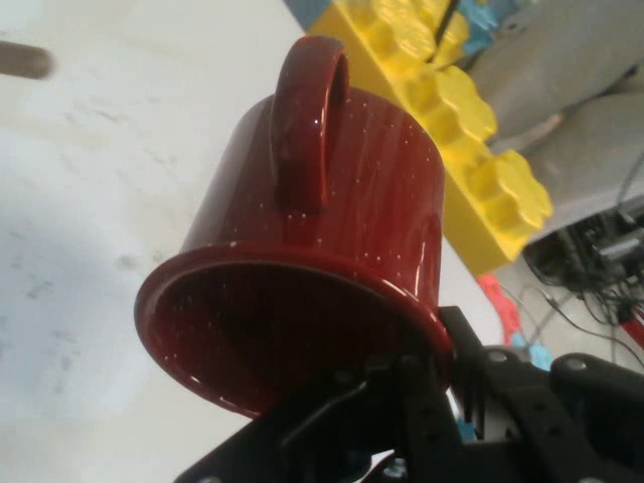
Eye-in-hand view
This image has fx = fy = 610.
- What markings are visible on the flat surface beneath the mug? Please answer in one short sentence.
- The surface bears scattered dark smudges and scuff marks.
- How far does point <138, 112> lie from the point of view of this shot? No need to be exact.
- around 0.42 meters
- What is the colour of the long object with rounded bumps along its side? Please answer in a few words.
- Bright yellow
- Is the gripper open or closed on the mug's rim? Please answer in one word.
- Closed
